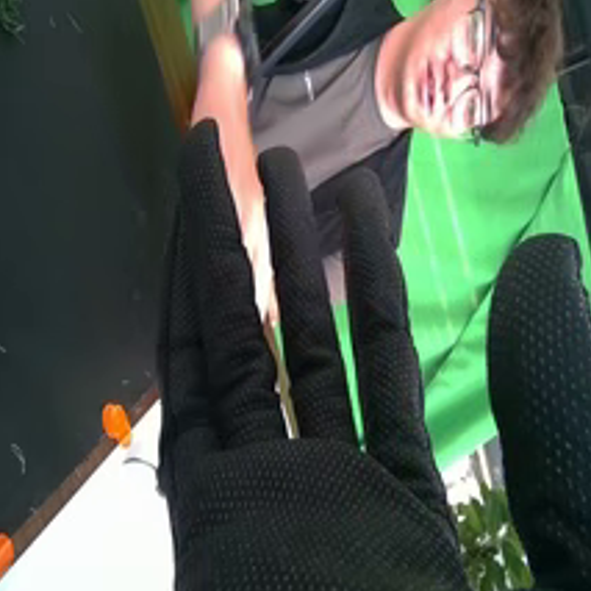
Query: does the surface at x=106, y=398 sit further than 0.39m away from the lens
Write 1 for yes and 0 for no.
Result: 0
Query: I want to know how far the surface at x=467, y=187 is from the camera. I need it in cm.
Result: 135.7cm
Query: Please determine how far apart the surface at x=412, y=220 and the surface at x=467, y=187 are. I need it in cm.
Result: 24.9cm
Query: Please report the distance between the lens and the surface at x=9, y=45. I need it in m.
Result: 0.204m
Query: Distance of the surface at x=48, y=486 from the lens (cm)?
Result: 16.3cm
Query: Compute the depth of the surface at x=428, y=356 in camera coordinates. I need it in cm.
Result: 142.9cm
